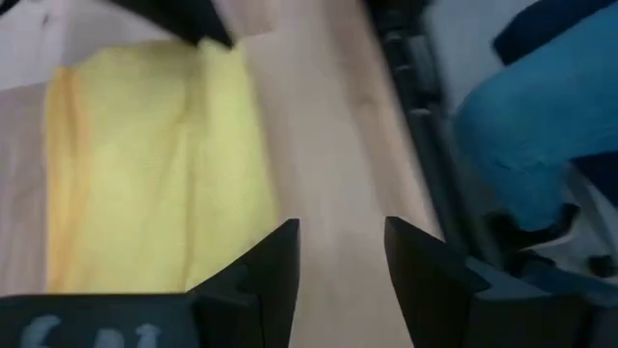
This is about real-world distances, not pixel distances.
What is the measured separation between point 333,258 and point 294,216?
27mm

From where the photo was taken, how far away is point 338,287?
0.460 ft

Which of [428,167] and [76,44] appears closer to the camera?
[428,167]

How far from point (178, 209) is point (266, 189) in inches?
1.74

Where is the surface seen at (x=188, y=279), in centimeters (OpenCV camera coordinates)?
(-5.6, 4.6, 14.1)

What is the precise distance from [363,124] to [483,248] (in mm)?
83

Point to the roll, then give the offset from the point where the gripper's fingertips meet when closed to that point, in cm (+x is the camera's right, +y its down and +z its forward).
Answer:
(154,164), offset (-9.1, -2.5, 4.9)

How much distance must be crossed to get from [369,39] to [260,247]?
15.2 centimetres

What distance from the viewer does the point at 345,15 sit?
192 mm

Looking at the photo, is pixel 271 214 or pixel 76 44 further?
pixel 76 44

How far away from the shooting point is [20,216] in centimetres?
16.1

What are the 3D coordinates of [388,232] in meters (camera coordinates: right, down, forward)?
(0.025, 0.018, 0.101)

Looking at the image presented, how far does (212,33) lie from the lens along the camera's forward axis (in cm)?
15.5

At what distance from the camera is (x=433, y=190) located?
152 mm

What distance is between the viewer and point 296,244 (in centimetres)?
8.9

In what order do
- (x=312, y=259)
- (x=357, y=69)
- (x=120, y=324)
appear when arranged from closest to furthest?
(x=120, y=324) < (x=312, y=259) < (x=357, y=69)

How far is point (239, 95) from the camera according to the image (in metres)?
0.162

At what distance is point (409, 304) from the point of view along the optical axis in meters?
0.085
